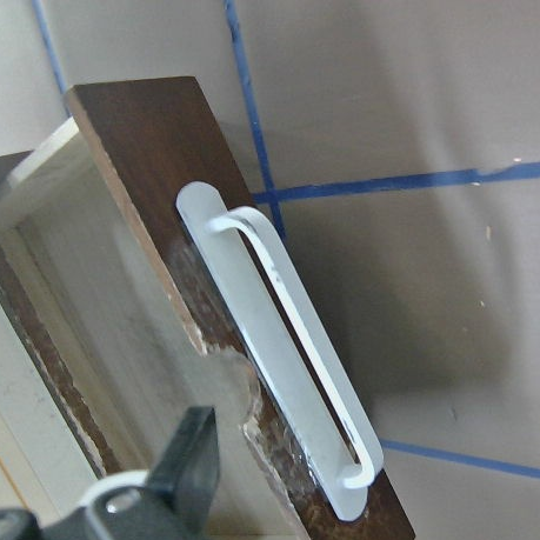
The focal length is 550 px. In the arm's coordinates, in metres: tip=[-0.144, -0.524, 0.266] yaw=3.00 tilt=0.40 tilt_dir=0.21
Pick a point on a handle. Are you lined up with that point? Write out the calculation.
Handle: pixel (213, 226)
Spot straight below the gripper: (495, 227)
Error right in the image ≈ -0.119 m
Error up in the image ≈ 0.025 m
Image right, in the arm's axes = (cos(yaw), sin(yaw)) = (cos(3.00), sin(3.00)) = (-0.990, 0.141)
Image up, in the arm's axes = (-sin(yaw), cos(yaw)) = (-0.141, -0.990)
Move = error right * image right + error up * image up = -0.119 * (-0.990, 0.141) + 0.025 * (-0.141, -0.990) = (0.114, -0.042) m
Goal = tip + move = (-0.144, -0.524) + (0.114, -0.042) = (-0.030, -0.566) m
Length of the move = sqrt(0.114^2 + (-0.042)^2) = 0.121 m
Lined up (within 0.02 m)? 0.121 >= 0.02, so no
